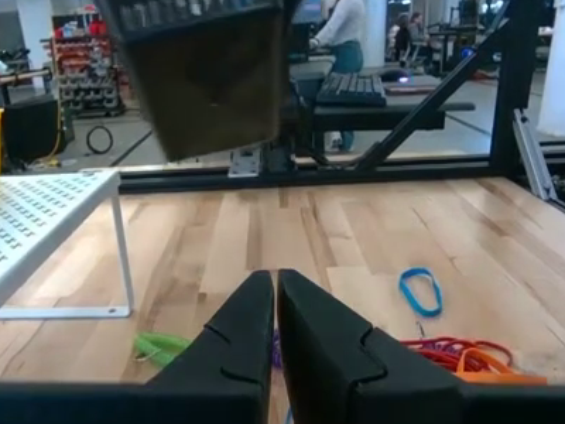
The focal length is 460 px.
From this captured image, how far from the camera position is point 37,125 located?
404.6 cm

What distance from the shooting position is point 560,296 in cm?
44.2

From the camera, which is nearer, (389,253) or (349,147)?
(389,253)

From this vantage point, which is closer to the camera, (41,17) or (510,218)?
(510,218)

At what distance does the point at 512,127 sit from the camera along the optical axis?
2.434ft

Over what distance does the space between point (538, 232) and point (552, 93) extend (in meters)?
4.105

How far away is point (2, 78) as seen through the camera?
373.9 cm

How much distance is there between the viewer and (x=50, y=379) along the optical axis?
339 millimetres

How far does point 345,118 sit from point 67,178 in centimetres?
82.1

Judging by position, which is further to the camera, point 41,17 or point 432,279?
point 41,17

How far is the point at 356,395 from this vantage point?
6.1 centimetres

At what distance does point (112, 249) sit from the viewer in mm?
559

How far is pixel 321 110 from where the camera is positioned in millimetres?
1107

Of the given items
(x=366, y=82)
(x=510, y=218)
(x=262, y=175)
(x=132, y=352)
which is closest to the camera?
(x=132, y=352)

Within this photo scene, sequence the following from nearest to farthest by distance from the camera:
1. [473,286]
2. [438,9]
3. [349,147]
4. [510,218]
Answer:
1. [473,286]
2. [510,218]
3. [349,147]
4. [438,9]

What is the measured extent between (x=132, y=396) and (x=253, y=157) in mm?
781

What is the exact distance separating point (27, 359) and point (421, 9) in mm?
3940

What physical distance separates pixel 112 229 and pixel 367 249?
344mm

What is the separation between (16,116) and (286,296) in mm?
4609

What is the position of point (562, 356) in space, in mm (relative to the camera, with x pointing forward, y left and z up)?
(363, -207, -108)

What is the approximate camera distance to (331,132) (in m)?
1.149

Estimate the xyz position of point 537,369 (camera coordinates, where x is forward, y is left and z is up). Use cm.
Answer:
(35.0, -18.2, -11.3)

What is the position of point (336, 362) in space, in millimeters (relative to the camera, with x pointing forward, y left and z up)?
(67, -8, -22)
